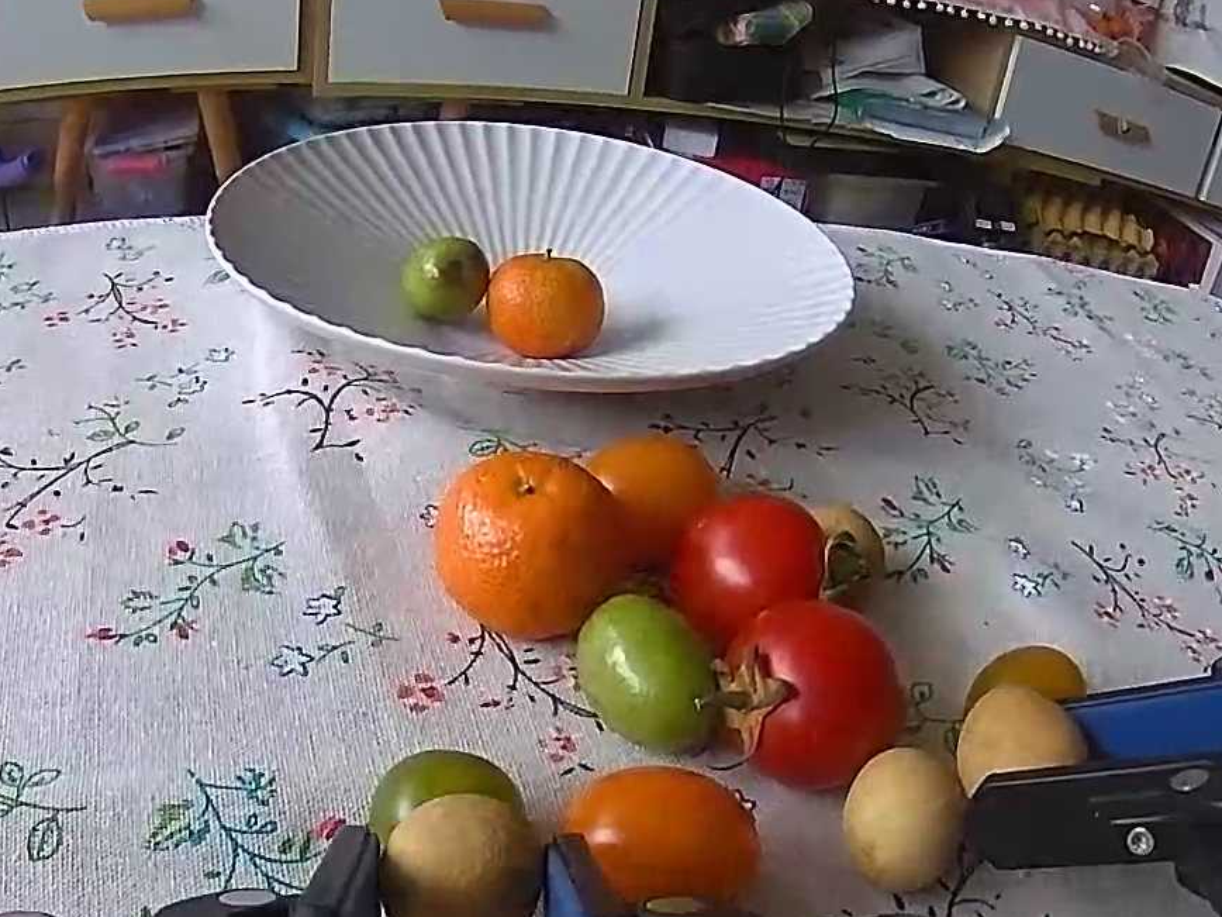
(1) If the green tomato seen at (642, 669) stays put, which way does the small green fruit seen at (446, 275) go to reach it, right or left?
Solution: right
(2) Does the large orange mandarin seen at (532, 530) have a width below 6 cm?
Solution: yep
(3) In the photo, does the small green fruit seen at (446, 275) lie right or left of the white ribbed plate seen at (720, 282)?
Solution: left
